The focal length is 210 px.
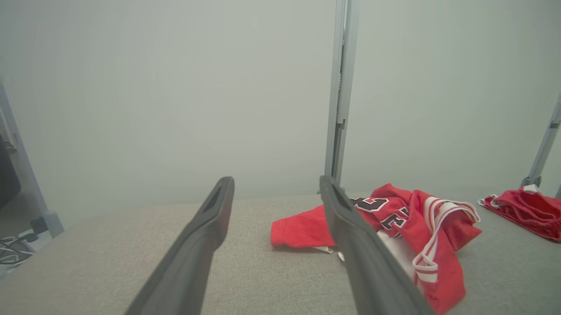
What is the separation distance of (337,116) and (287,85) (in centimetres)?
20.4

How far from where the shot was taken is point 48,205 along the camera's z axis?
651 millimetres

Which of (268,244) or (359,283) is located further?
(268,244)

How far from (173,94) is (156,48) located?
0.124 meters

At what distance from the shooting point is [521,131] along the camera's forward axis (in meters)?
0.883

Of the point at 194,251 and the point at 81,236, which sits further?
the point at 81,236

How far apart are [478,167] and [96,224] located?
131.8cm

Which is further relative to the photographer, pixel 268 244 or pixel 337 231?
pixel 268 244

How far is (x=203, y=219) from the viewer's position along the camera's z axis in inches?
3.02

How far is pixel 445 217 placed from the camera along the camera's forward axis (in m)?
0.270

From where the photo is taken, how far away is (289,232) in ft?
1.035

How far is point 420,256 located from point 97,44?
2.721 ft

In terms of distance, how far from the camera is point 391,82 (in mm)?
723

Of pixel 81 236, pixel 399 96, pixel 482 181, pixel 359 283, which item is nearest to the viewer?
pixel 359 283

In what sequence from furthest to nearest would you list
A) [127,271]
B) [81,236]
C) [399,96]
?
[399,96], [81,236], [127,271]

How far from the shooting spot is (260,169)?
2.425 feet

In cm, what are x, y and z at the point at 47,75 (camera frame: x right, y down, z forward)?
(-62.5, -25.0, 53.7)

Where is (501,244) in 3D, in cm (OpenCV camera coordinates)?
(35.3, 12.4, 32.8)

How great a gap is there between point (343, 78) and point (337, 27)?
0.149 metres

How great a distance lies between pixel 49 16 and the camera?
0.497m

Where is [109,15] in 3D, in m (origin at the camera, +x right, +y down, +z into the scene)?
(-0.443, -0.396, 0.526)

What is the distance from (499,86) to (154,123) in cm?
124.7

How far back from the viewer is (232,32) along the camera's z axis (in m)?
0.594
